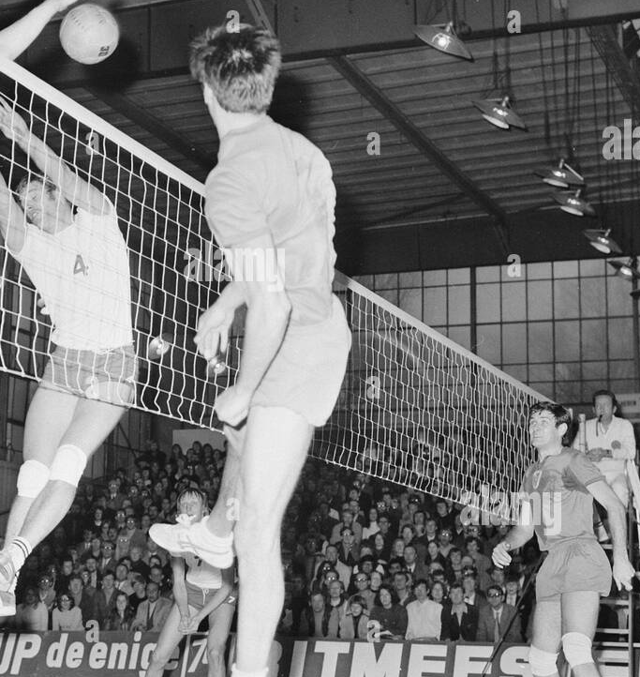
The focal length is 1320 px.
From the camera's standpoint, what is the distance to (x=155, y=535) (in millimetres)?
5139

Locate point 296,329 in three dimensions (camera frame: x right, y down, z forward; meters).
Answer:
(-0.08, -0.03, 4.74)

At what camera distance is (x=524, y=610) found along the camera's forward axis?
1497 centimetres

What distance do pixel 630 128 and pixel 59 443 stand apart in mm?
21139

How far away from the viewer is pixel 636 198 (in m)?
31.2

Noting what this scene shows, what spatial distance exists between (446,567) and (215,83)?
1414 centimetres

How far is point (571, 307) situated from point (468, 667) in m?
19.9

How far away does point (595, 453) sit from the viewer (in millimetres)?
11911

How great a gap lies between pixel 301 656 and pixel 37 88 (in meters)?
11.4

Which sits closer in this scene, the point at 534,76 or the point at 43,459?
the point at 43,459

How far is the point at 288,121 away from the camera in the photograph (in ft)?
78.1

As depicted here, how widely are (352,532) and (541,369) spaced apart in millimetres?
14797

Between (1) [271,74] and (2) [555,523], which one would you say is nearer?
(1) [271,74]

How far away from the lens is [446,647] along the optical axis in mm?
15963

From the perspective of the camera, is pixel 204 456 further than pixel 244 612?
Yes

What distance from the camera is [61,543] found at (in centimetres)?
2392

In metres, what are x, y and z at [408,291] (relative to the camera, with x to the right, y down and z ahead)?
(2.33, -1.26, 35.36)

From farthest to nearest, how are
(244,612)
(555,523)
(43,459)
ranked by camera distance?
(555,523) > (43,459) > (244,612)

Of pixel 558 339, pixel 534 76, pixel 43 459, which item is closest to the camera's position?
pixel 43 459

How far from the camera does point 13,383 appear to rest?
98.9ft

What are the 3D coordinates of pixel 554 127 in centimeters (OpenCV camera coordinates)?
(442, -398, 2526)

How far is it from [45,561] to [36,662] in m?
4.65

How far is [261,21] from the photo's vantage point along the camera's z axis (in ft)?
59.1
